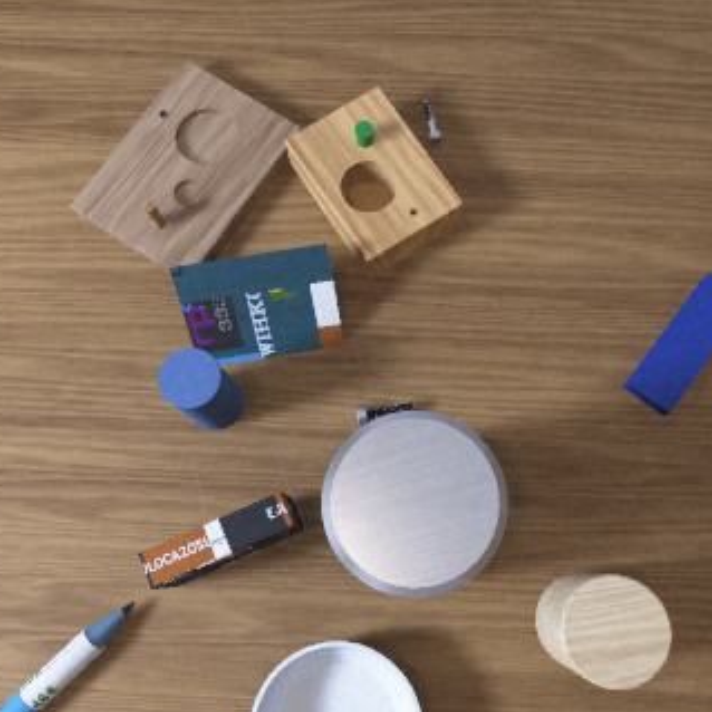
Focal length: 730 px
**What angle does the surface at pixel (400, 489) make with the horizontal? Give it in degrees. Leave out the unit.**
0

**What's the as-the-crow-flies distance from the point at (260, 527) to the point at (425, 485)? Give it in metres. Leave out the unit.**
0.10

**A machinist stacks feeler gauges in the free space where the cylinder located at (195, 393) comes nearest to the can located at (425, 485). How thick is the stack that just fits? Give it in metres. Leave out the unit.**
0.07

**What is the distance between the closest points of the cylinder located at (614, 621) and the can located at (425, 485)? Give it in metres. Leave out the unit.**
0.04

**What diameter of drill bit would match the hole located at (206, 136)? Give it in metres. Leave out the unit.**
0.04

